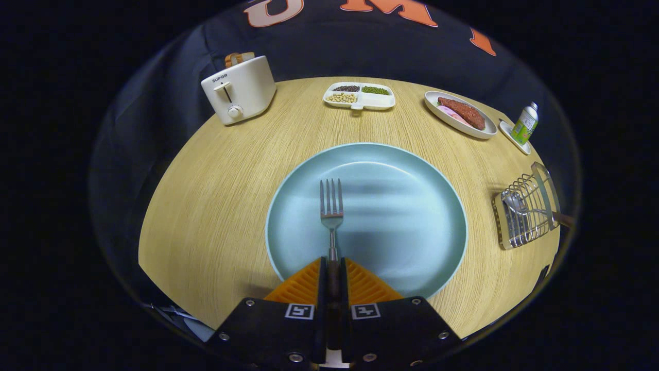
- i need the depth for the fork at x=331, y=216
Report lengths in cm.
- 17.2 cm.
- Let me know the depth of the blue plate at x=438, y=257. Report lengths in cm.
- 13.4 cm.
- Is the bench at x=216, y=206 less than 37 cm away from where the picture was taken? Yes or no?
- Yes.
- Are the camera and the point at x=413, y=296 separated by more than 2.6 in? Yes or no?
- Yes.
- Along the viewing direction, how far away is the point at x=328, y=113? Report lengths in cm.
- 29.9 cm.
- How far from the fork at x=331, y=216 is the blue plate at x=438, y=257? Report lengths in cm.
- 12.3 cm.
